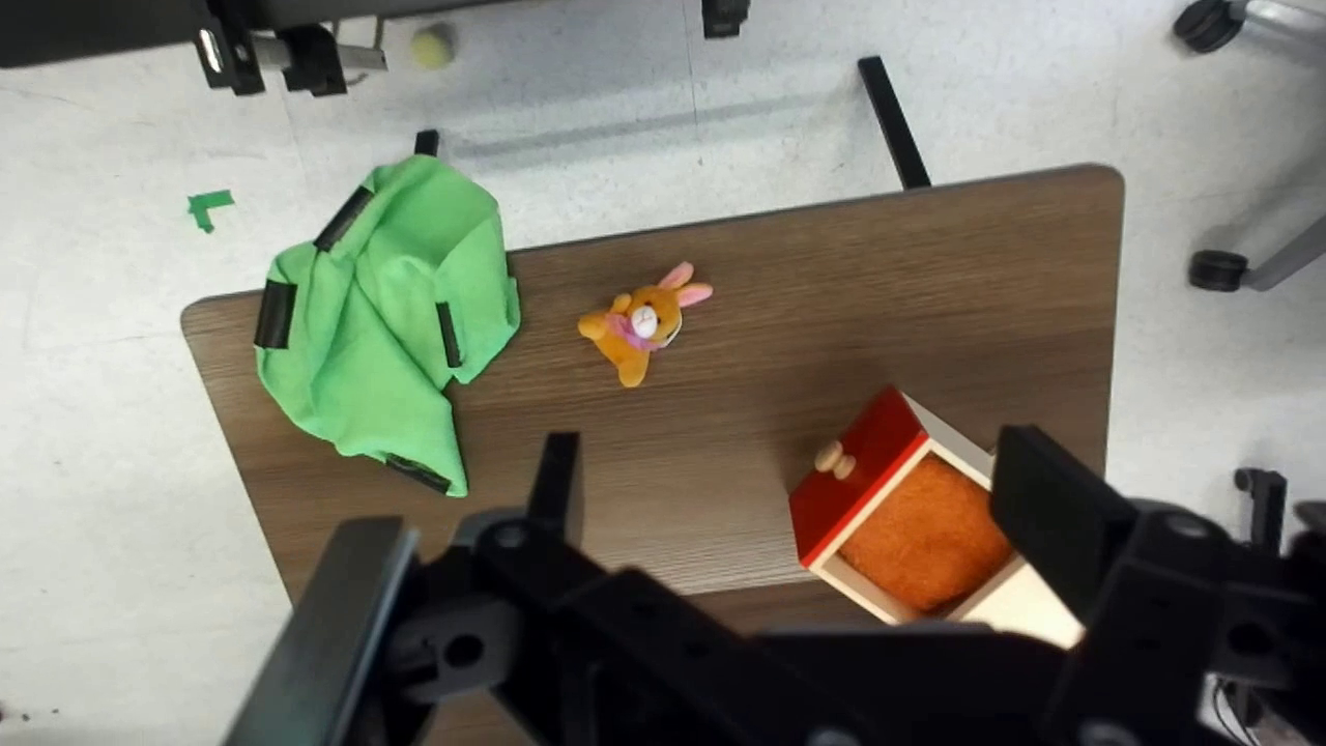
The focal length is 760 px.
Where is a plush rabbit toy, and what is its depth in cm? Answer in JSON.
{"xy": [633, 330], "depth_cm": 47.9}
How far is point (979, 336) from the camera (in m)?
0.518
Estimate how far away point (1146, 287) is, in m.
1.222
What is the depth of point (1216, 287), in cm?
119.3
